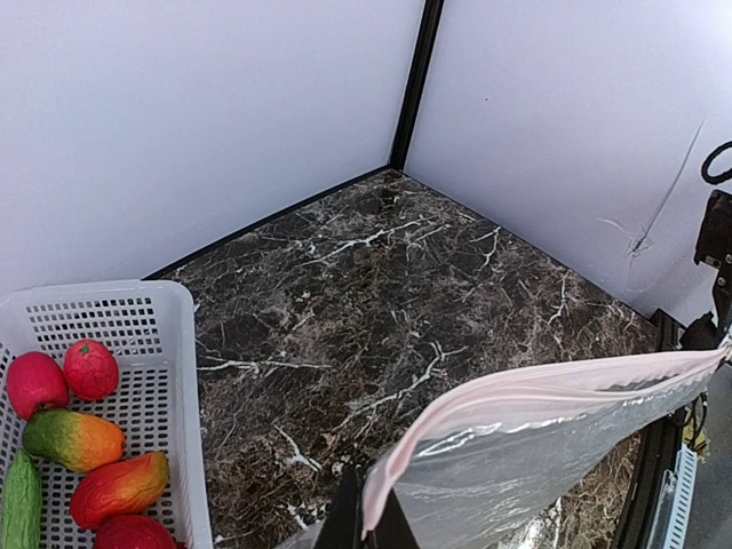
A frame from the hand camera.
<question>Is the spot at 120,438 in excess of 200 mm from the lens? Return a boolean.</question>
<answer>true</answer>
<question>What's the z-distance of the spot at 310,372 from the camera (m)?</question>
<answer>0.464</answer>
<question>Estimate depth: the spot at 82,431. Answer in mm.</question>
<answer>290</answer>
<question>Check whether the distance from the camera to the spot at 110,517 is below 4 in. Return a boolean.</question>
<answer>false</answer>
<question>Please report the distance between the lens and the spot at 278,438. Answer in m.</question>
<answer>0.392</answer>
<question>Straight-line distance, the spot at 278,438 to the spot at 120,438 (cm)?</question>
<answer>16.7</answer>
